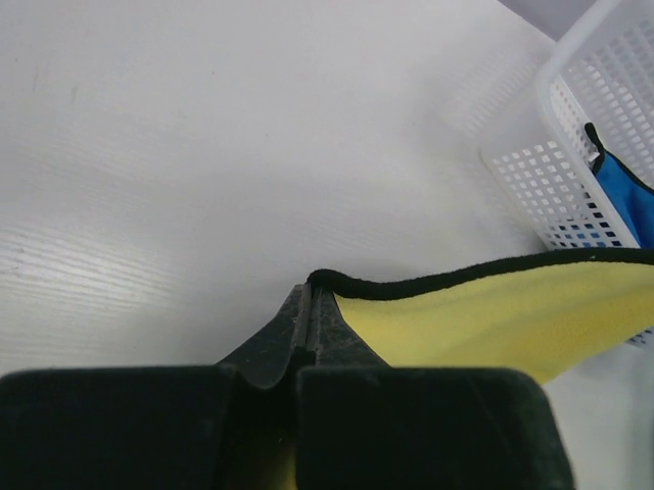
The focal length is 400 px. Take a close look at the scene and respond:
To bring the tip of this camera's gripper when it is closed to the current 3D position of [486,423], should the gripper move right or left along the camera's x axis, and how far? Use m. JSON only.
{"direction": "right", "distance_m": 0.018}

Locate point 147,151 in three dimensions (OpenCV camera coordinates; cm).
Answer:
(-12.3, -6.7, 26.9)

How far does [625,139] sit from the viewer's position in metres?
0.488

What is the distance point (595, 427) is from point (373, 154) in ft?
1.216

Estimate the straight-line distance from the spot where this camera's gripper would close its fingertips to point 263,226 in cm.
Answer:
15.7

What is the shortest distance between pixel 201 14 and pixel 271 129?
10.0cm

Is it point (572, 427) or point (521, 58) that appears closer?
point (572, 427)

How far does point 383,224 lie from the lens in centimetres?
34.3

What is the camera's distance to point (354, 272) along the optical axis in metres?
0.323

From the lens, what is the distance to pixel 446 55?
0.407 m

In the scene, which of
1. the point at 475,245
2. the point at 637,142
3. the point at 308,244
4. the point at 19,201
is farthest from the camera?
the point at 637,142

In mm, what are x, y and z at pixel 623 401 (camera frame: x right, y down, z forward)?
(331, 170, 445)

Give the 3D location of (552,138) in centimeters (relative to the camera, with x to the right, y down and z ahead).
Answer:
(17.2, -8.7, 30.6)

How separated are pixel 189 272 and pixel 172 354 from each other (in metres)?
0.055

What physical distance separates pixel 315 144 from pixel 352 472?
315 millimetres

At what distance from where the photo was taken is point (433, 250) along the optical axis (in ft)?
1.186

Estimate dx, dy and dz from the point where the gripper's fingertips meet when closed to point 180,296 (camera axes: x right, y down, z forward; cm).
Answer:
(-9.3, 1.4, 11.4)

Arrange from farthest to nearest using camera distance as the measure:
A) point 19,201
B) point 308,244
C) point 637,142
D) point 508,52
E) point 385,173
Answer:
point 637,142, point 508,52, point 385,173, point 308,244, point 19,201

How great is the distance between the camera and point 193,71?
0.956 feet

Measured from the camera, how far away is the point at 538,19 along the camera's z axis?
477 millimetres

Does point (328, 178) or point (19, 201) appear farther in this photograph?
point (328, 178)

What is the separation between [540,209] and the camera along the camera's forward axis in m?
0.381

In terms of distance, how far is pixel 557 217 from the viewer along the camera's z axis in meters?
0.369

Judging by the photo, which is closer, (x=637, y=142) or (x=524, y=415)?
(x=524, y=415)

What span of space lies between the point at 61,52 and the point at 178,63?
0.234ft

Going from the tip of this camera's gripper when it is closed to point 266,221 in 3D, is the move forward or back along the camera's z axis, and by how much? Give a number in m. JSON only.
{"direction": "forward", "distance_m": 0.148}

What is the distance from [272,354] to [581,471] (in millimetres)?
461
